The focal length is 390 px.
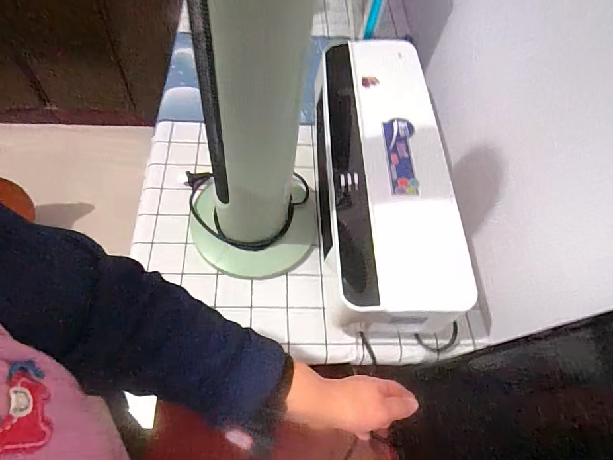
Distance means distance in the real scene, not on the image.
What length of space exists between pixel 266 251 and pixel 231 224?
79 mm

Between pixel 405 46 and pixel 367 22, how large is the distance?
14.0 centimetres

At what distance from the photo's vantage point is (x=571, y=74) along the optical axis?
786 mm

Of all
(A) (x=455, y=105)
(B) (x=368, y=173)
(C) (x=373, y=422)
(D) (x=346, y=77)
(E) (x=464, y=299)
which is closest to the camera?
(C) (x=373, y=422)

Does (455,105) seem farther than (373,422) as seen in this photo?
Yes

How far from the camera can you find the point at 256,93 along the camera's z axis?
513 millimetres

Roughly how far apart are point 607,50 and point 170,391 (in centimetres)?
90.6

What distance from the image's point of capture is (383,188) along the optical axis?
0.60 m

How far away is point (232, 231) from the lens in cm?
64.6

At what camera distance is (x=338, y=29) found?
1011 mm

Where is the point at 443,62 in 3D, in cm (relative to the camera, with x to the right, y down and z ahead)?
(29.9, -37.0, 89.2)

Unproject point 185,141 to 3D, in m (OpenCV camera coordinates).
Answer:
(-0.252, -0.183, 0.798)

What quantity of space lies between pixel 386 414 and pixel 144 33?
562 millimetres

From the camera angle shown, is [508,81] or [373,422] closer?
[373,422]

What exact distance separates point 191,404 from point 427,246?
1.233 feet

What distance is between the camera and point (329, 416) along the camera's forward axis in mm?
392

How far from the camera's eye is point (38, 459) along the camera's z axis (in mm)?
216

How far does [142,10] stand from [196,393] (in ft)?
1.52

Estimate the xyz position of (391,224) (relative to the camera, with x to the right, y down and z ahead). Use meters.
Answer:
(0.120, -0.008, 0.577)

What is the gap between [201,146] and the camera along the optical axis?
0.79 meters

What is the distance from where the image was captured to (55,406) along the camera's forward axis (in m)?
0.23

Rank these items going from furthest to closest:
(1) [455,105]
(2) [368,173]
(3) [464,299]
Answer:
1. (1) [455,105]
2. (2) [368,173]
3. (3) [464,299]

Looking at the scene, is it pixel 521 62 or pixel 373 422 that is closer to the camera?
pixel 373 422
